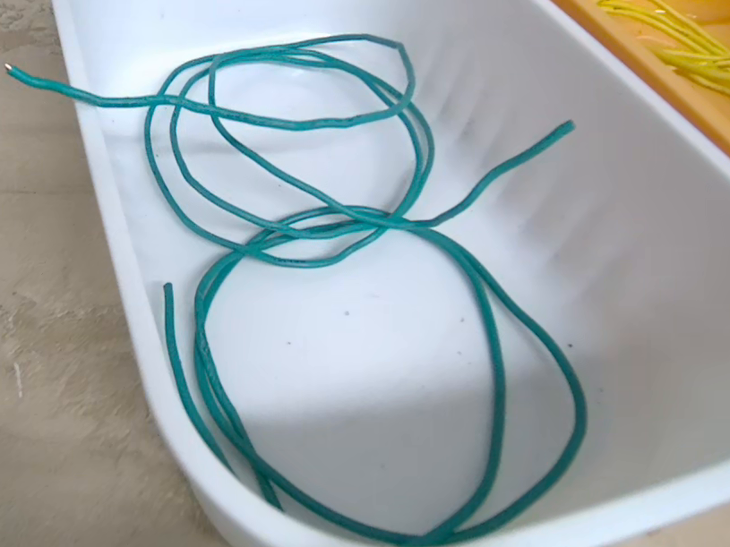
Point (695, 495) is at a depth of 133 millimetres.
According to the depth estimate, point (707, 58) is 321 millimetres from the camera.
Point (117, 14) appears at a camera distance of 233 millimetres.
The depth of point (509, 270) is 238 millimetres.
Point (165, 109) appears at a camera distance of 250 millimetres.
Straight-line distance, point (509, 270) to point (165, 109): 150 millimetres.
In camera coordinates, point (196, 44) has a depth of 261 millimetres.
